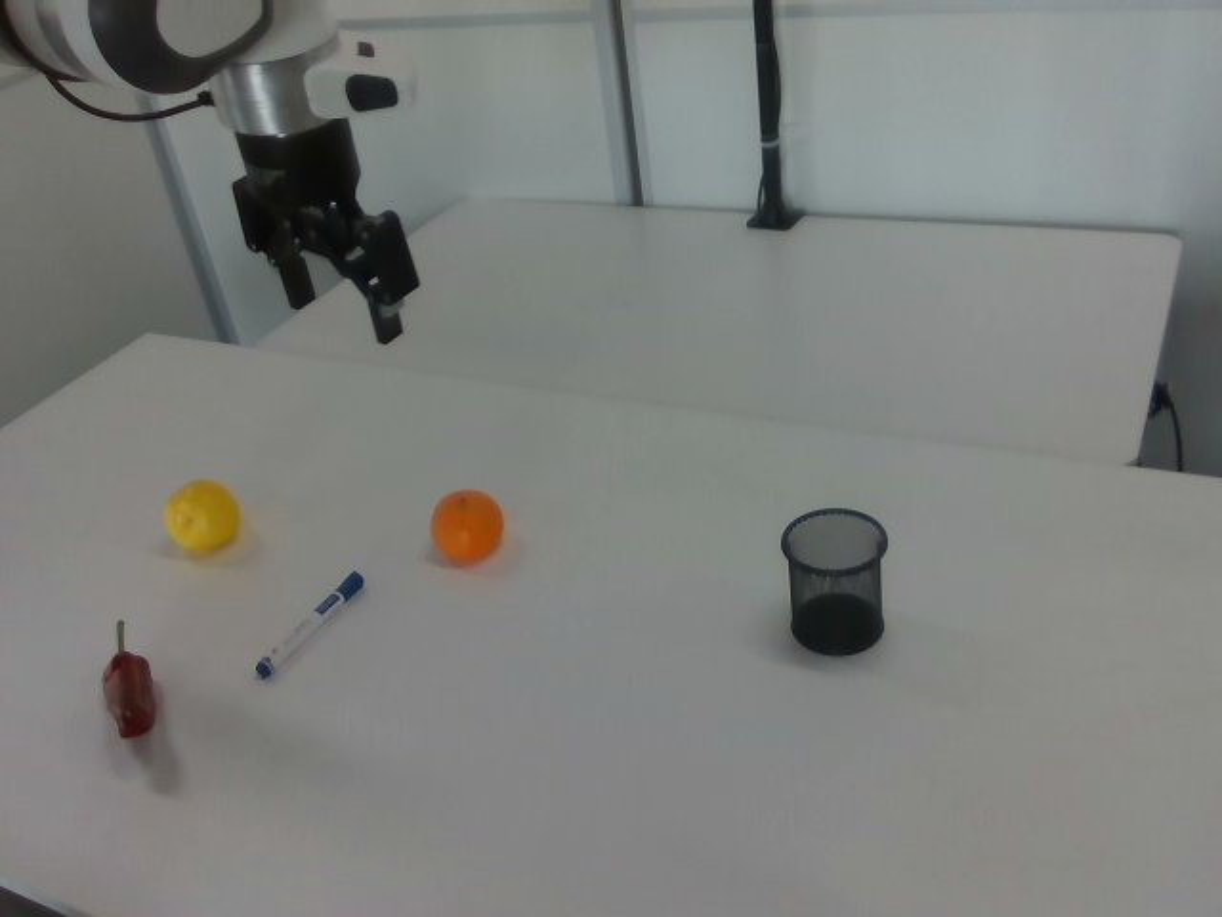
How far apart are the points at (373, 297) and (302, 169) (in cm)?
10.2
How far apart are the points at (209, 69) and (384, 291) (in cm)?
19.7
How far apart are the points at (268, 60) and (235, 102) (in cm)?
3.7
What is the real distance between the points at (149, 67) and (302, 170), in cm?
14.4
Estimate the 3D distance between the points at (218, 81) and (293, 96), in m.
0.047
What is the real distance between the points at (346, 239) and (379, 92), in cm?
10.9
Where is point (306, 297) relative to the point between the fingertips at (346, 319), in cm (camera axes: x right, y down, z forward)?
-3.5, -2.0, 1.8
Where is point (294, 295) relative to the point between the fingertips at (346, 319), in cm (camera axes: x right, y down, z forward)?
-4.1, -2.0, 0.8
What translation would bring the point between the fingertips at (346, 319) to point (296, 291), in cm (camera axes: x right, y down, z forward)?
-4.0, -2.3, 0.8
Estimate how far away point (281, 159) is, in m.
0.754
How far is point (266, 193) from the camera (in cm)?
77.6
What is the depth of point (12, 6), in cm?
63.1
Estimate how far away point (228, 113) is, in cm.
73.6
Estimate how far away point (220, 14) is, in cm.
63.9
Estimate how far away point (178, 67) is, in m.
0.634
